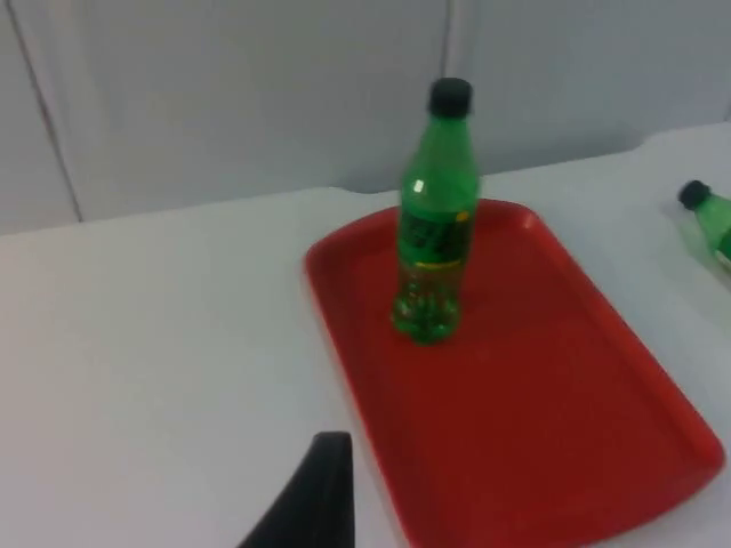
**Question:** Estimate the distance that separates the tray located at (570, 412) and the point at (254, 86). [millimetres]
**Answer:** 424 mm.

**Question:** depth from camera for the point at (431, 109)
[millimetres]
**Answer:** 480 mm.

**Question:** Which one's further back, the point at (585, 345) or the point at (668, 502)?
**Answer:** The point at (585, 345).

